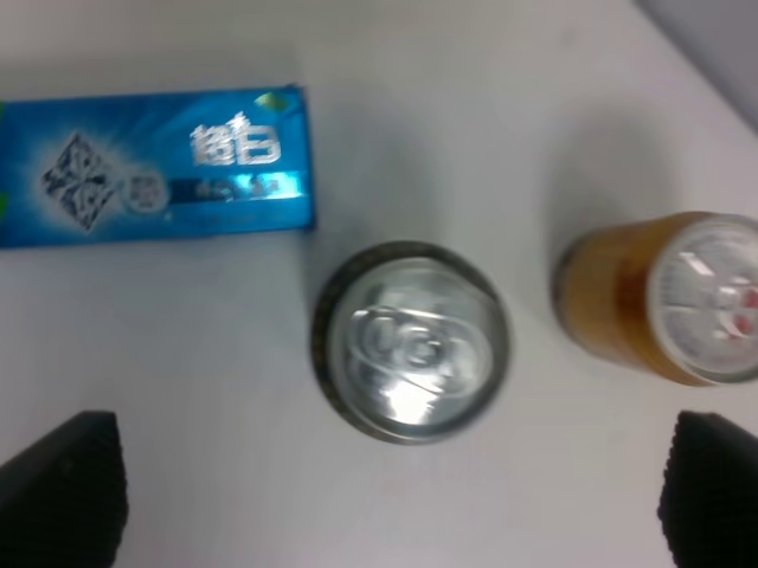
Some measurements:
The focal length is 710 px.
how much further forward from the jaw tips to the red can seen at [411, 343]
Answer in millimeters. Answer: 93 mm
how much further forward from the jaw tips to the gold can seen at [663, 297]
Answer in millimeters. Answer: 116 mm
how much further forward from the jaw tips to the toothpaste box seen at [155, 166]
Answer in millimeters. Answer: 167 mm
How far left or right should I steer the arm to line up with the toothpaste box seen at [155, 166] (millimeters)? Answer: left by 86 mm
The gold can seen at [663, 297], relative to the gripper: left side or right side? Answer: right
